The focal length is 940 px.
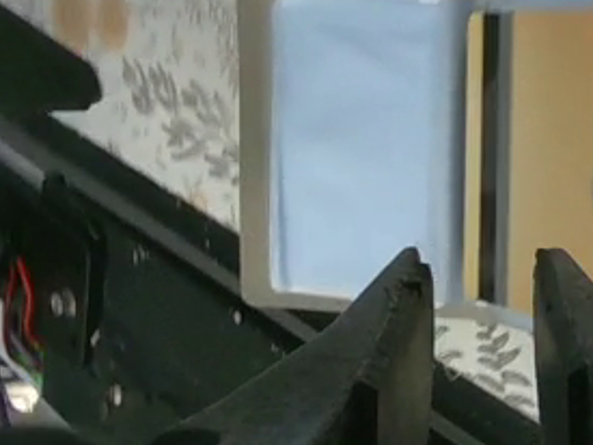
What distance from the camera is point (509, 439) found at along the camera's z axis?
296 millimetres

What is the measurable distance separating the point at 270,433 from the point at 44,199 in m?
0.455

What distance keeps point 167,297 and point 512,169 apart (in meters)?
0.222

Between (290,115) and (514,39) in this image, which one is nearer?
(514,39)

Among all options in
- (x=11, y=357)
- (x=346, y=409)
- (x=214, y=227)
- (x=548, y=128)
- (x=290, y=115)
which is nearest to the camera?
(x=346, y=409)

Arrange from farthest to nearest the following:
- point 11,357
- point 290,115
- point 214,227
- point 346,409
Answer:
point 11,357 → point 214,227 → point 290,115 → point 346,409

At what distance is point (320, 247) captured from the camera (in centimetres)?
30.1

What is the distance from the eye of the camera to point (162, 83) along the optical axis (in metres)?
0.422

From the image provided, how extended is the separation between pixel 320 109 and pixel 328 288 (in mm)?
57

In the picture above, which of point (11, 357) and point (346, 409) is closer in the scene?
point (346, 409)

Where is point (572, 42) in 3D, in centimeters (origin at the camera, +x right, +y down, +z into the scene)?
(7.2, -4.7, 23.5)

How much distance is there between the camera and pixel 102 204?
47.7cm

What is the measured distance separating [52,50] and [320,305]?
0.112m

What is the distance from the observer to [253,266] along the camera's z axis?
1.028ft

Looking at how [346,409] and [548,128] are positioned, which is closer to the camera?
[346,409]

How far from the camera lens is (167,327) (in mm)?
444

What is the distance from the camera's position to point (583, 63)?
0.233 meters

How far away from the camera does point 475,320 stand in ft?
0.937

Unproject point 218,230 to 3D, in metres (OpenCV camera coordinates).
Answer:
(-0.030, 0.003, 0.405)

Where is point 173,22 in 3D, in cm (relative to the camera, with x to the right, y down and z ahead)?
(-5.0, -8.5, 41.0)

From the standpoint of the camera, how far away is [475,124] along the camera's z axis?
26.7 centimetres

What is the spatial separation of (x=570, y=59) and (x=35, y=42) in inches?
6.26
